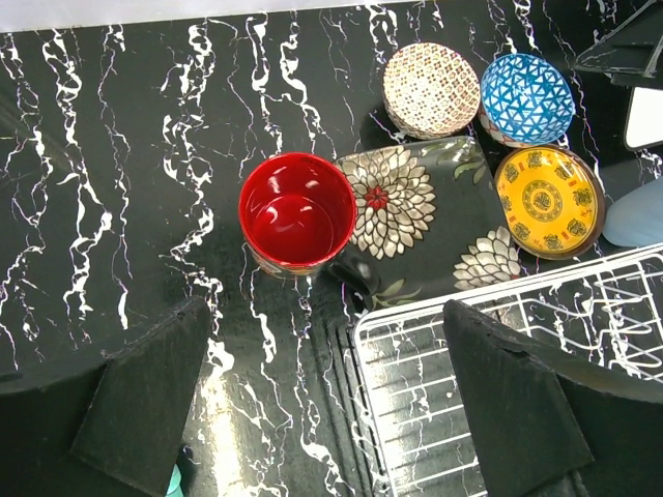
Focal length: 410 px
Please say which way the beige-brown patterned bowl @ column 431, row 92 must be moved horizontally for it to be centred in this photo.
Options: left | right
left
Image question: is the beige-brown patterned bowl @ column 431, row 92 up or down from the red mug @ column 297, row 207?
Options: down | up
up
Which way should the gripper move sideways to get away from the patterned dish @ column 431, row 235, left or right?
Options: left | right
left
Direction check: does moving the beige-brown patterned bowl @ column 431, row 92 to the red mug @ column 297, row 207 mean going left or right in the image?
Options: right | left
left
As seen in the frame, should the patterned dish @ column 431, row 235 be carried up or down to reach the beige-brown patterned bowl @ column 431, row 92?
Options: up | down
up
